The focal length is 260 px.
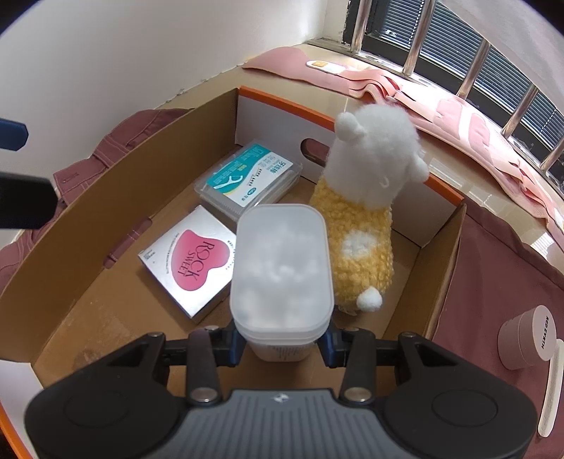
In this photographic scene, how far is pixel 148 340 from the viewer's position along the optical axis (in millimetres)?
79

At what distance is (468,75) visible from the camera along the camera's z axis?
0.339 metres

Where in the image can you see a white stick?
(550, 385)

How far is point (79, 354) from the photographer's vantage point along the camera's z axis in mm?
154

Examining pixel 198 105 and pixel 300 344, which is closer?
pixel 300 344

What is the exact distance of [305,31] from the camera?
0.469 metres

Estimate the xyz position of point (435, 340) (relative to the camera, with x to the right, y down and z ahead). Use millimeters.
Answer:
(128, 71, 183)

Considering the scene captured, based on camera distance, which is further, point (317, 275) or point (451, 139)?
point (451, 139)

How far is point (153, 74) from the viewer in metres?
0.274

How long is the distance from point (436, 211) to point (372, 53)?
0.565 meters

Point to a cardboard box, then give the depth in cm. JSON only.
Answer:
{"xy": [71, 226], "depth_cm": 14.0}

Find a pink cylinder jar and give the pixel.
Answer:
[529, 337]

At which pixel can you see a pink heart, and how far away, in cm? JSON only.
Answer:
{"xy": [190, 261], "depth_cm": 18.0}

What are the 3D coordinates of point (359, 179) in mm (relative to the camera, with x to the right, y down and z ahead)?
(46, -45, 147)

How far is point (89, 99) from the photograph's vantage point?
0.704 ft

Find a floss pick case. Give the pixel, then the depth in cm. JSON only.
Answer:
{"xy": [249, 180], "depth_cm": 20.9}

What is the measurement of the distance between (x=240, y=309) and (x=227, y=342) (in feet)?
0.045

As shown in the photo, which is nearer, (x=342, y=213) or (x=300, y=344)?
(x=300, y=344)

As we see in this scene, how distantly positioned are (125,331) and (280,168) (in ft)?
0.603

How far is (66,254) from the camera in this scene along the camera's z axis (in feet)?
0.479

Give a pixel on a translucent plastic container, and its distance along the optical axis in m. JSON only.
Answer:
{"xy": [282, 268], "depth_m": 0.102}

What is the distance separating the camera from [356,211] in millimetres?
164

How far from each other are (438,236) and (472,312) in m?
0.083
